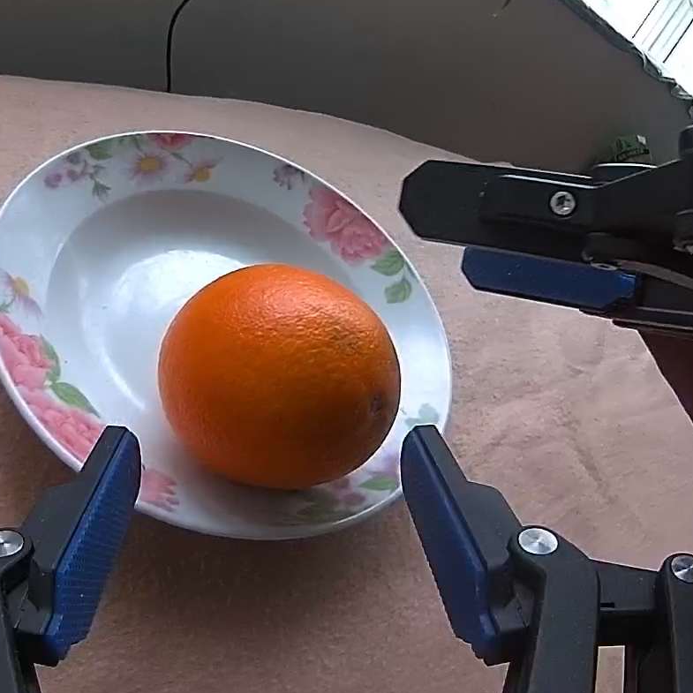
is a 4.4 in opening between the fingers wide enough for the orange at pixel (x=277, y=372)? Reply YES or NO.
YES
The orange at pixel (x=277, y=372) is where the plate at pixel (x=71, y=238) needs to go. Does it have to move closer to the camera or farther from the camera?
closer
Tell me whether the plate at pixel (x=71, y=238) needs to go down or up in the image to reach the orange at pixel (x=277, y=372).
down
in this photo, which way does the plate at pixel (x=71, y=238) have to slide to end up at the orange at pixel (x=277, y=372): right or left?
right
